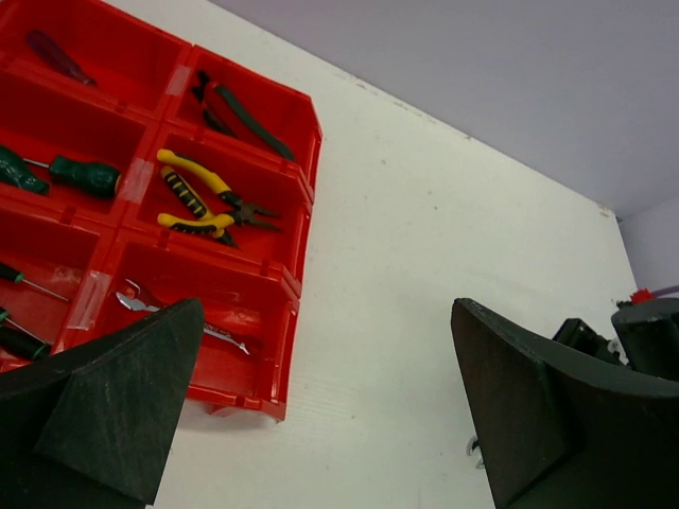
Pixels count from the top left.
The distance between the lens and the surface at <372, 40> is 63.0cm.
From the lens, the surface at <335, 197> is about 55.2cm away.
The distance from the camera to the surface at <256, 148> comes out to 41.9cm.
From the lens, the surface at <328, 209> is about 53.8cm away.
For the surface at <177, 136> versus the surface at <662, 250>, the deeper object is the surface at <662, 250>.
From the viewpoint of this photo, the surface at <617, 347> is 42.7cm away.
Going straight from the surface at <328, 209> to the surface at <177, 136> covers 21.0cm.
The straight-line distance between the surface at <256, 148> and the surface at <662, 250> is 89.7cm.
